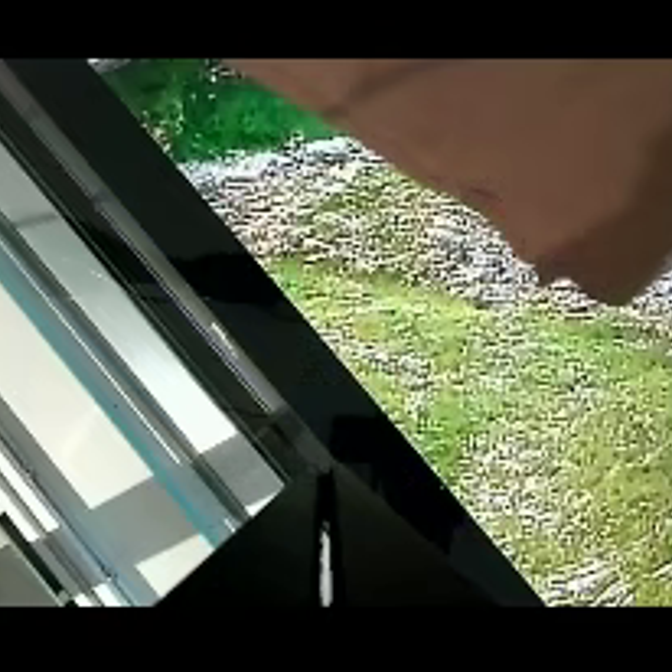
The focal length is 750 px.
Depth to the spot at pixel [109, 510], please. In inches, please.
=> 16.1 inches.
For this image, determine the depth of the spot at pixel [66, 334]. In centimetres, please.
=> 41.4 centimetres.
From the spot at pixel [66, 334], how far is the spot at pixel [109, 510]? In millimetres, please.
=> 102 millimetres.
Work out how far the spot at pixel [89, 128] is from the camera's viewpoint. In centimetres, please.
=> 42.2 centimetres.
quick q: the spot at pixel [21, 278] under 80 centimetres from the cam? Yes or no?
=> Yes.
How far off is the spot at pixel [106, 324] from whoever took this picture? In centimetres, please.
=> 41.6 centimetres.
